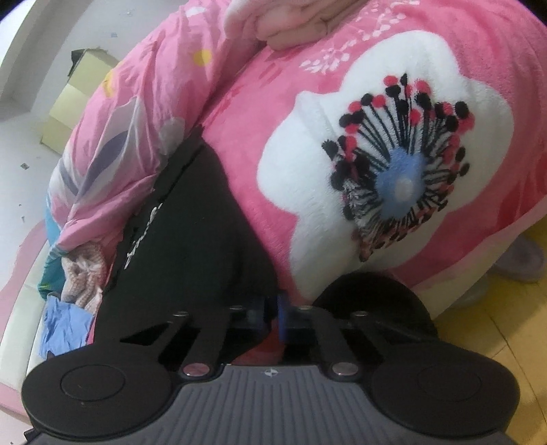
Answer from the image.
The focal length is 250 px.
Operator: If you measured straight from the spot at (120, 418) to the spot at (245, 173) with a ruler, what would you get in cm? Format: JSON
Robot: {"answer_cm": 18.3}
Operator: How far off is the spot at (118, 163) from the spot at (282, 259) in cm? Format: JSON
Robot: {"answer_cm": 56.9}
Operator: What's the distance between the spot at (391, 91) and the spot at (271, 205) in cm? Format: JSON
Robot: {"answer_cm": 11.0}
